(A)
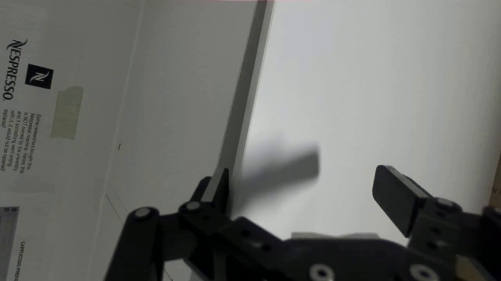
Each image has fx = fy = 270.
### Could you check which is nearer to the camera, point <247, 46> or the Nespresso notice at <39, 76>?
point <247, 46>

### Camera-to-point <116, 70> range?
approx. 37.6 cm

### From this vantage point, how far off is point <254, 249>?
approx. 8.1 cm

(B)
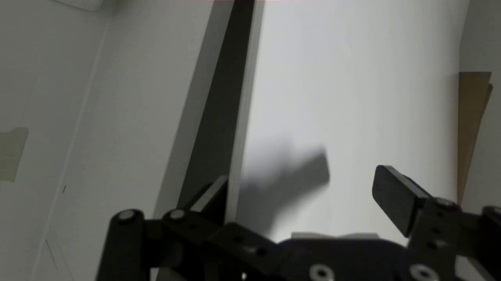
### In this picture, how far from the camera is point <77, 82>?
approx. 38.1 cm

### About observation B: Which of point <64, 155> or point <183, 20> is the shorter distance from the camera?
point <183, 20>

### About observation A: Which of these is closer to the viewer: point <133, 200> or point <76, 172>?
point <133, 200>

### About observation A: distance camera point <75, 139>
approx. 36.0 cm

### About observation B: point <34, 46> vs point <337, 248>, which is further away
point <34, 46>

